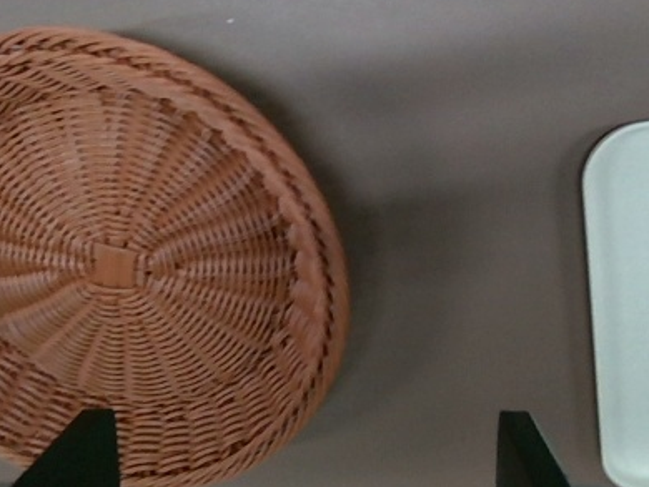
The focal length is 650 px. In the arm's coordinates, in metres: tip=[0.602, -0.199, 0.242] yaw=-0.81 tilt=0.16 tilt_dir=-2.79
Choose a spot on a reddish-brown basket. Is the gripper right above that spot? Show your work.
Reddish-brown basket: pixel (74, 256)
Spot straight below the gripper: (363, 176)
Error right in the image ≈ -0.183 m
Error up in the image ≈ -0.051 m
Image right, in the arm's axes = (cos(yaw), sin(yaw)) = (cos(-0.81), sin(-0.81)) = (0.689, -0.724)
Image up, in the arm's axes = (-sin(yaw), cos(yaw)) = (0.724, 0.689)
Move = error right · image right + error up · image up = -0.183 · (0.689, -0.724) + (-0.051) · (0.724, 0.689) = (-0.163, 0.097) m
New position = tip + move = (0.602, -0.199) + (-0.163, 0.097) = (0.439, -0.102) m
Length of the move = √((-0.163)² + 0.097²) = 0.190 m
Lined up (within 0.02 m)? 0.190 ≥ 0.02, so no
